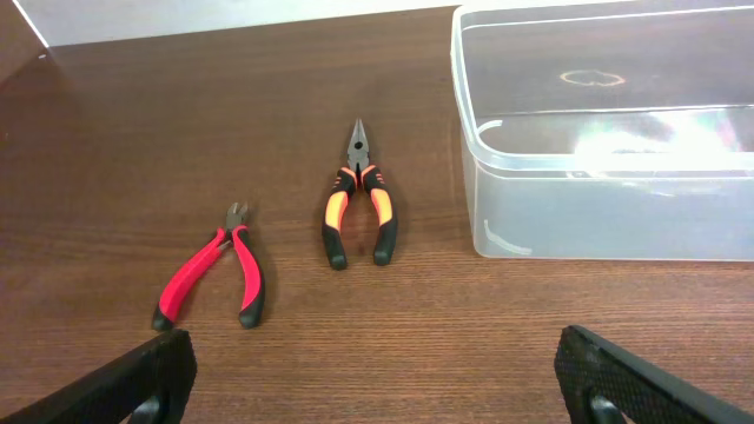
jaw tip to the orange-and-black-handled pliers at (362, 174) distance - 22.1 centimetres
sideways move to the container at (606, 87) - right by 19.3 centimetres
Wrist camera up/down from the gripper's centerline toward the container - up
